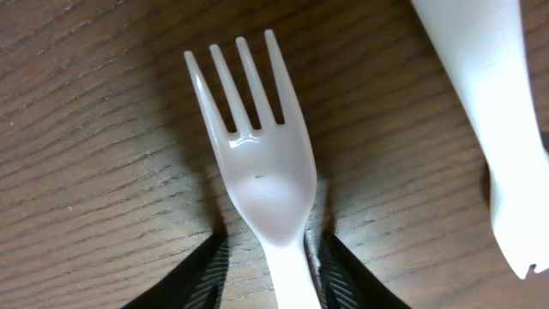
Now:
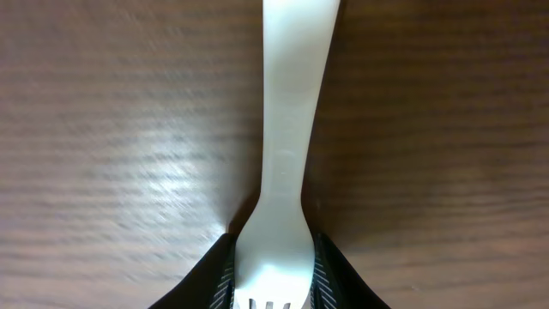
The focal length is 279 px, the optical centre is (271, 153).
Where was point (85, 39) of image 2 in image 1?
[144, 88]
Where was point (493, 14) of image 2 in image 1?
out of view
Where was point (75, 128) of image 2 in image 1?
[168, 179]
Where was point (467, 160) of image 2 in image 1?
out of view
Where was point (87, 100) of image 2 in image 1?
[170, 148]
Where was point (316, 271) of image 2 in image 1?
on the gripper
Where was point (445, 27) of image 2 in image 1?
out of view
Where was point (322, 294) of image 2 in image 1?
on the gripper
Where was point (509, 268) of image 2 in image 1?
out of view
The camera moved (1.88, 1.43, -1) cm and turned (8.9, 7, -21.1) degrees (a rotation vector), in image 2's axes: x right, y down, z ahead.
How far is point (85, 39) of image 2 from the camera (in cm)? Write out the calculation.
Same point in image 1: (144, 88)
Lens distortion: small
Without the rotation = (144, 88) rotated by (-8.9, -7, 21.1) degrees = (132, 81)
Parallax in x = 132 - 85 = 47 px
Pixels from centre = 132 - 271 = -139 px
Depth = (focal length × move right - pixels from centre × move ahead) / parallax = (279 × 1.88 - (-139) × (-1)) / 47 = (524.52 - 139) / 47 = 385.52 / 47 = 8.2 cm
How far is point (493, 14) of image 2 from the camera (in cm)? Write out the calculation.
Same point in image 1: out of view, so can't triangulate
Depth by eye ≈ 6.9 cm
